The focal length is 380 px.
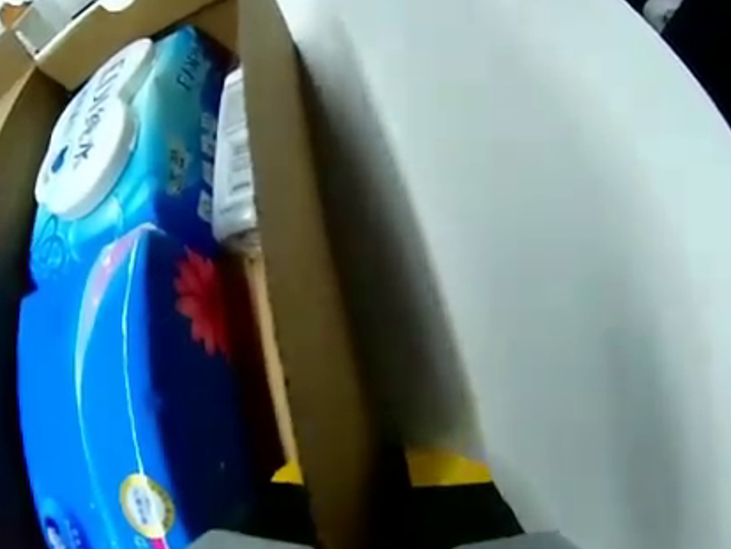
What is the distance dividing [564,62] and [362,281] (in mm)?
170

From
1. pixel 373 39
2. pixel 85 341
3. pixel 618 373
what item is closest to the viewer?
pixel 85 341

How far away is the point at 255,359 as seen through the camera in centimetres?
13.6

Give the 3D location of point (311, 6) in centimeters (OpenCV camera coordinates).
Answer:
(-4.0, -19.7, 21.9)

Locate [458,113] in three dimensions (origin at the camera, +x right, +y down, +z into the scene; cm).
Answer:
(4.5, -7.8, 16.4)

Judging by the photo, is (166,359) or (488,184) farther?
(488,184)

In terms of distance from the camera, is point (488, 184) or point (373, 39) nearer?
point (488, 184)

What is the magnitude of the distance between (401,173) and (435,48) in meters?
0.091

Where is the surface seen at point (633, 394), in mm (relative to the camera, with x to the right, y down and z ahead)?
(106, 47, 113)

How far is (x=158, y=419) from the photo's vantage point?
3.43 inches

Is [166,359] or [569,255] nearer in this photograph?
[166,359]

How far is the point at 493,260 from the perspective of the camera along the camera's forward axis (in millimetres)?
141

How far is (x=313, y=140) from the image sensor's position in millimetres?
174

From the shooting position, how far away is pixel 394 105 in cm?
17.3

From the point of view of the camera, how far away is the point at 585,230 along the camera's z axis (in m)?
0.137

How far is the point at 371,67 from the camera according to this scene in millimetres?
184

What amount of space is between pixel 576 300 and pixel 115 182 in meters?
0.187

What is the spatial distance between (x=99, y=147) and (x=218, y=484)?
0.136m

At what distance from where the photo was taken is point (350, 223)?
0.157 m

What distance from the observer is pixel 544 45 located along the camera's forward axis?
171mm

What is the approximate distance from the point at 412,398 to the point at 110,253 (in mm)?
119

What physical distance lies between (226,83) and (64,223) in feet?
0.326

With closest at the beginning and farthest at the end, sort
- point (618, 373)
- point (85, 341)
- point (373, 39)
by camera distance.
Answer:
point (85, 341) → point (618, 373) → point (373, 39)
